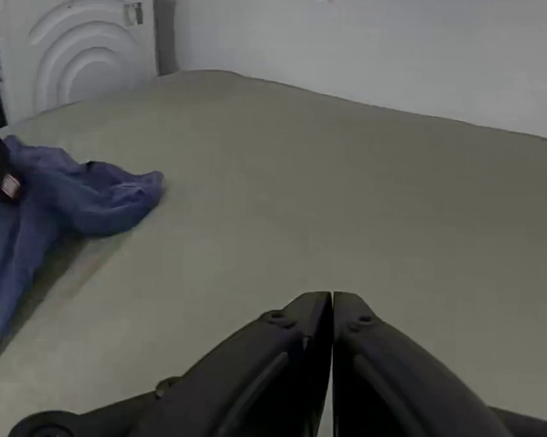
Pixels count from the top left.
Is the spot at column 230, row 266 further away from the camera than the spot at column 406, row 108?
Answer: no
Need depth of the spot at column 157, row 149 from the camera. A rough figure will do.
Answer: approx. 617 millimeters
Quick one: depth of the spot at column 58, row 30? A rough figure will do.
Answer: approx. 836 millimeters
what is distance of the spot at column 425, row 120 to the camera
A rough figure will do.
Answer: approx. 763 millimeters
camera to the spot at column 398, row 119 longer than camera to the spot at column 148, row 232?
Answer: yes
